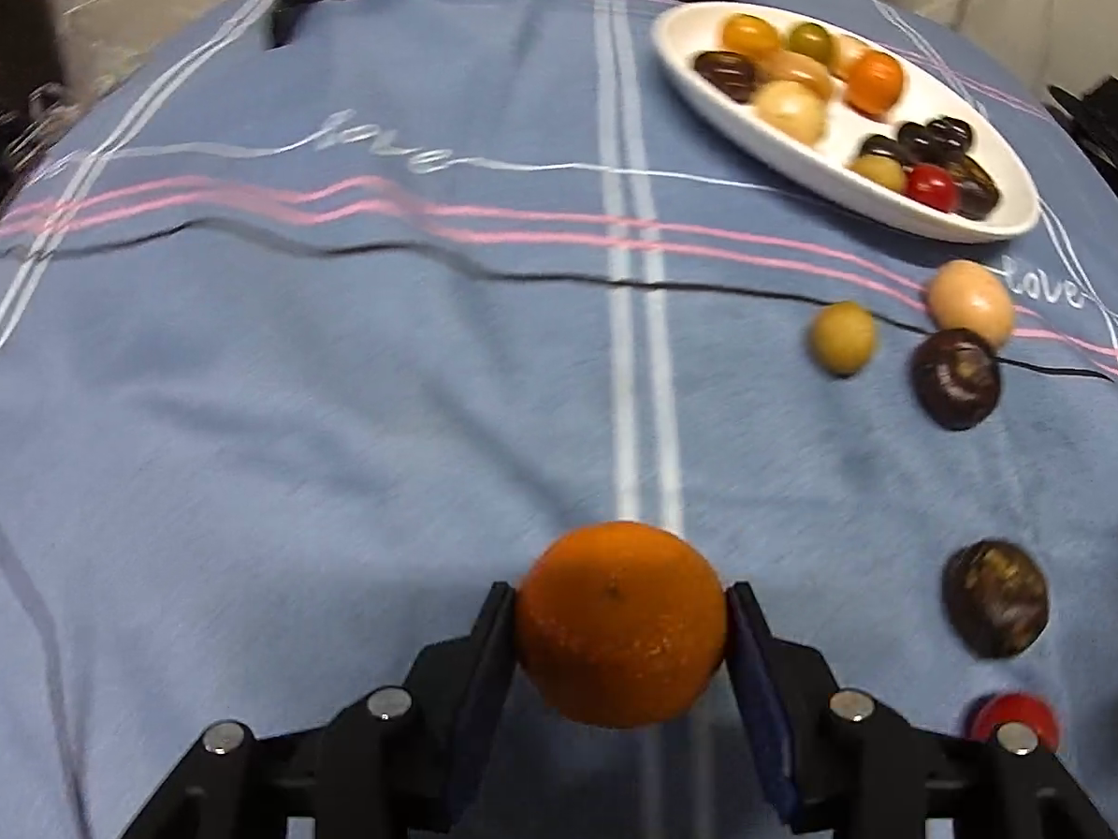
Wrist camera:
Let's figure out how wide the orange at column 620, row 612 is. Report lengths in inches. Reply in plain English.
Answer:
Around 1.6 inches, I'd say.
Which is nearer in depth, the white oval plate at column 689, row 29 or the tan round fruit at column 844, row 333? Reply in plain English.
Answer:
The tan round fruit is in front.
